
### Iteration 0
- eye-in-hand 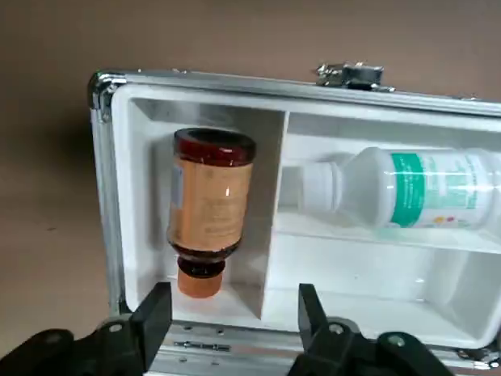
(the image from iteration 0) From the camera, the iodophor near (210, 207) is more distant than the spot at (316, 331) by 5.5 centimeters.
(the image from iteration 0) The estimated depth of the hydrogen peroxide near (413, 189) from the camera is 15.3 centimeters.

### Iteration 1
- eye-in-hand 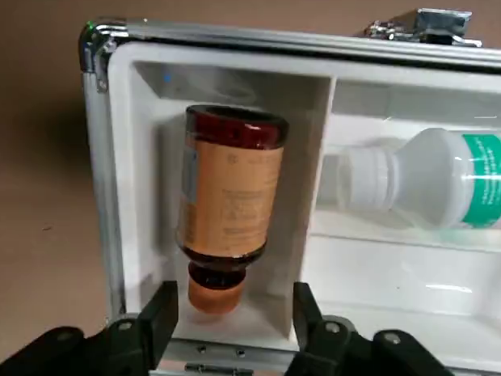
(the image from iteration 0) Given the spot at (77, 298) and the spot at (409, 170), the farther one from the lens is the spot at (77, 298).

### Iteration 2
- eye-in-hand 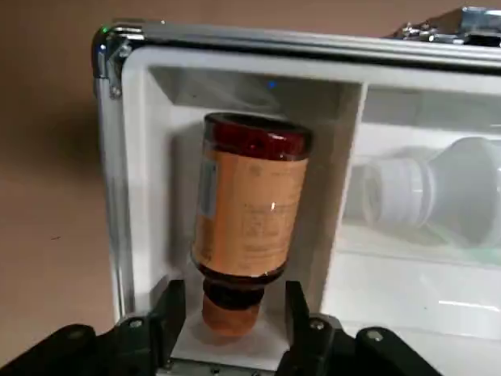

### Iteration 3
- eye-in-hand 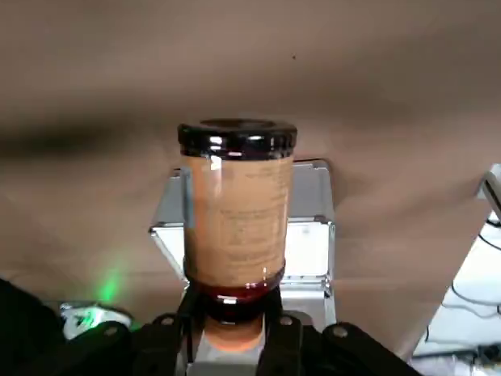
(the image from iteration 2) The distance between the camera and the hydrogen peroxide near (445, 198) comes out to 11.5 centimeters.
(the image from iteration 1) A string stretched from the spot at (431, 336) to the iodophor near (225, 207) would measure 14.1 centimeters.
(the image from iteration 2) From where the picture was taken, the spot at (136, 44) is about 10.4 centimeters away.
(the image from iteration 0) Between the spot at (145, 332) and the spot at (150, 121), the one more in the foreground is the spot at (145, 332).
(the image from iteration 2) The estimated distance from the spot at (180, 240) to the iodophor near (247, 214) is 7.0 centimeters.
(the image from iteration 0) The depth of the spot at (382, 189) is 15.3 centimeters.
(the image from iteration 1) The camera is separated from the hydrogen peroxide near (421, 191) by 12.5 centimeters.
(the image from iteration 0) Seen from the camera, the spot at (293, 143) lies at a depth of 18.7 centimeters.
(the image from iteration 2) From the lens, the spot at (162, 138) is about 14.2 centimeters away.
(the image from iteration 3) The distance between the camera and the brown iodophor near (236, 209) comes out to 10.9 centimeters.
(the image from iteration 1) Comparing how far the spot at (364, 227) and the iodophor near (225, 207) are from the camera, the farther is the spot at (364, 227).
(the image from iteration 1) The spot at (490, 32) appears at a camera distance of 20.6 centimeters.
